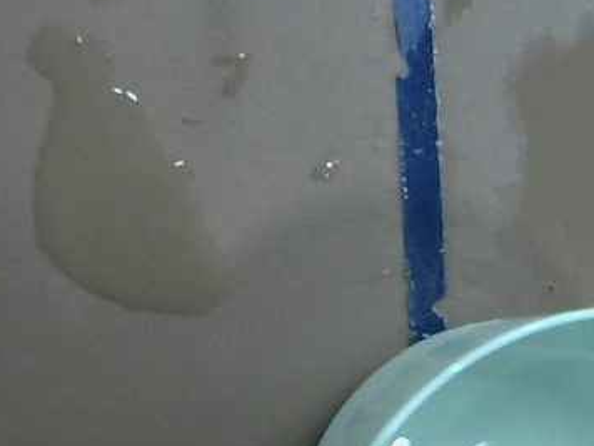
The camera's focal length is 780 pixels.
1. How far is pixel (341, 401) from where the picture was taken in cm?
18.2 centimetres
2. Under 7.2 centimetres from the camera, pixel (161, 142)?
No
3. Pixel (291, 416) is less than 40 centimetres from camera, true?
Yes
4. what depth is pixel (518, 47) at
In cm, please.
19.1 centimetres
